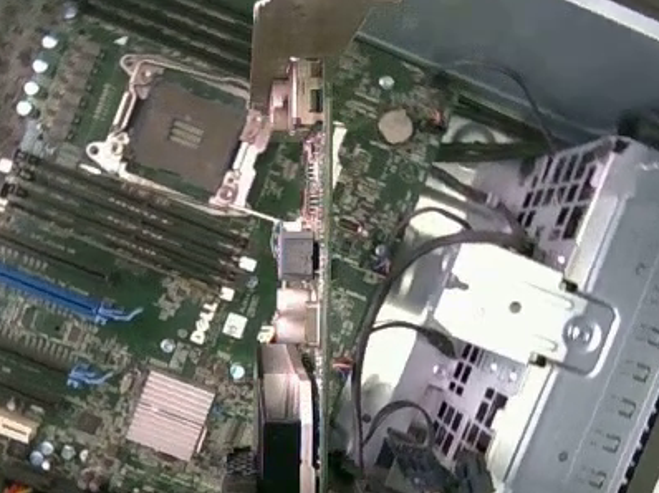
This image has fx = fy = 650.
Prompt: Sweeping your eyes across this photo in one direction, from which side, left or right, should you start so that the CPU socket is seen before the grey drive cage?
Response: Left.

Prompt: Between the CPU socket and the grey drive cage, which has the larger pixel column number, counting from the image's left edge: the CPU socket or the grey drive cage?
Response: The grey drive cage.

